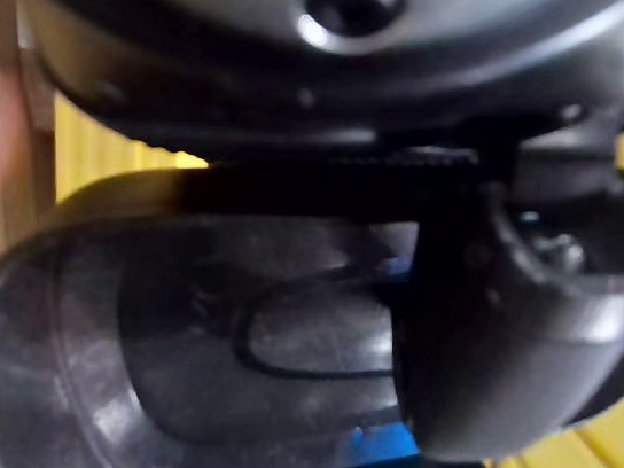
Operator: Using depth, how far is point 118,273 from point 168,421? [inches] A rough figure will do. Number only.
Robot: 2
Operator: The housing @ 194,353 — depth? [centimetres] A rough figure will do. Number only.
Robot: 11
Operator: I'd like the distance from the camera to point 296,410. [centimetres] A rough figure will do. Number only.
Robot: 11
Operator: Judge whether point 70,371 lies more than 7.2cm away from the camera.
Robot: Yep.
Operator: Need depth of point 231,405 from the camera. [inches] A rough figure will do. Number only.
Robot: 4
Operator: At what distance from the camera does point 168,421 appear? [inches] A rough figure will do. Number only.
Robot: 5
